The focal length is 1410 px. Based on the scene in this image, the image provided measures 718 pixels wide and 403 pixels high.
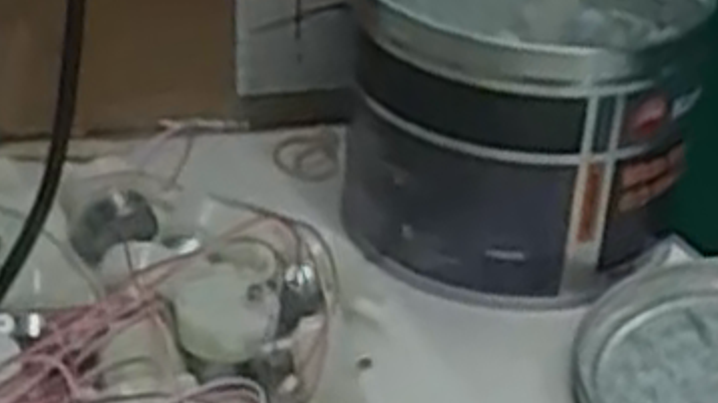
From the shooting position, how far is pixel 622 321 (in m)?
0.49

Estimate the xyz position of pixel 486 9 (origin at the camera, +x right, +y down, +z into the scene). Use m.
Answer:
(0.053, -0.080, 0.579)

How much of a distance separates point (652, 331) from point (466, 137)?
0.10 m

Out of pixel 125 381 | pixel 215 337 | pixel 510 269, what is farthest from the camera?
pixel 510 269

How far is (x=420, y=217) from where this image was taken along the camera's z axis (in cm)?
49.4

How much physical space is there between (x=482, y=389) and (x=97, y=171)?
0.16 m

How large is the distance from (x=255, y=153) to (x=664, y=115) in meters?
0.18

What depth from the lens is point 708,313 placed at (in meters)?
0.50

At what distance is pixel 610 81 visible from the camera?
45.2cm

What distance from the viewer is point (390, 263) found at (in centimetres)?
51.6

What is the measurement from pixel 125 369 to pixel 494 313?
15.1cm

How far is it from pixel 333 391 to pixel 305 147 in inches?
7.04

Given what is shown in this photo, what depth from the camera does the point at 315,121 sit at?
1.944ft

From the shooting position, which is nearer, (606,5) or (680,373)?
(680,373)

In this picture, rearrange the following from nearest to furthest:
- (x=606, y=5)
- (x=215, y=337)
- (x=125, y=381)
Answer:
(x=125, y=381)
(x=215, y=337)
(x=606, y=5)

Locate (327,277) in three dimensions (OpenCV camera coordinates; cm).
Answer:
(-1.0, 2.5, 47.2)

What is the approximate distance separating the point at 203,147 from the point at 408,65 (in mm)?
129

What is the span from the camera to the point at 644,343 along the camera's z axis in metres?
0.48

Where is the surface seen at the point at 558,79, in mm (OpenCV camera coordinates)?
(65, -40, 456)

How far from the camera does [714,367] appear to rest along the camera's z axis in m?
0.47

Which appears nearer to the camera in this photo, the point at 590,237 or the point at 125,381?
the point at 125,381

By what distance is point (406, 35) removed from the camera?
0.47m

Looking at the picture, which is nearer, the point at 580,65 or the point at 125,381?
the point at 125,381
